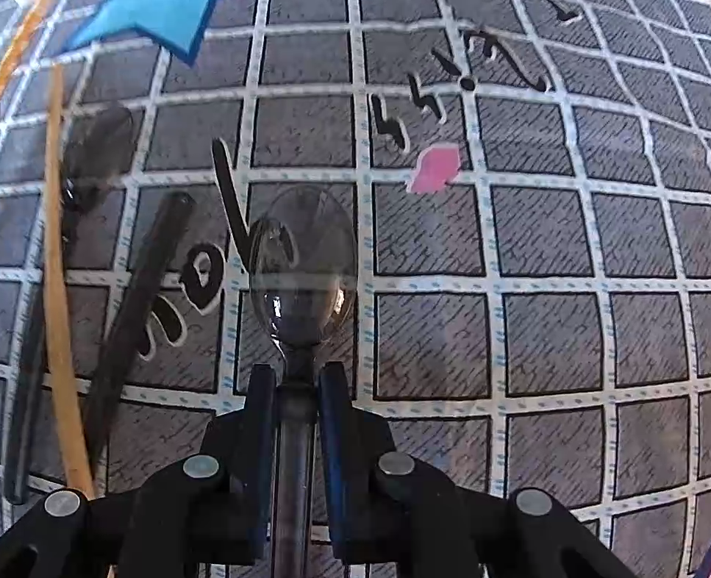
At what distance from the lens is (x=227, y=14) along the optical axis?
0.587 ft

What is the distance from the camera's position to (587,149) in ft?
0.527

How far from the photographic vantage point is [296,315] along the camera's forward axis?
13.4 cm

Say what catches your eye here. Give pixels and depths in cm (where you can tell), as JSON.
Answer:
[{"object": "wooden chopstick", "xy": [59, 279], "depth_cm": 14.1}, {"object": "clear dark spoon", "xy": [306, 271]}, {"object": "checked grey tablecloth", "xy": [563, 242], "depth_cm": 15.0}]

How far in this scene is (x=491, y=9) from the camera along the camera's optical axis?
0.181 metres

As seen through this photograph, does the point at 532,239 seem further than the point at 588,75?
No

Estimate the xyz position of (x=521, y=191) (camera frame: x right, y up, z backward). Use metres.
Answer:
(0.061, 0.034, -0.155)

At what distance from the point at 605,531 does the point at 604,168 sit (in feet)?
0.443

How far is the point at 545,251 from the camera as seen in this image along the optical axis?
14.9 cm

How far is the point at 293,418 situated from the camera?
12.2 centimetres

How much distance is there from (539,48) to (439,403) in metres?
0.160

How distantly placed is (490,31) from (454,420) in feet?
0.541

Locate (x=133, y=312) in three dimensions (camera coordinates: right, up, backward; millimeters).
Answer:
(-74, -8, -140)

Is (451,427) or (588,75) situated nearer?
(451,427)

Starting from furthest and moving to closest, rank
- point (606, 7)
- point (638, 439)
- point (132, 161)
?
1. point (606, 7)
2. point (132, 161)
3. point (638, 439)

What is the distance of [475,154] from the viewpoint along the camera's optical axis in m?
0.158

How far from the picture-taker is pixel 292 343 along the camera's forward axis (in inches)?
5.17

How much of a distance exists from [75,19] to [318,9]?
0.460 feet
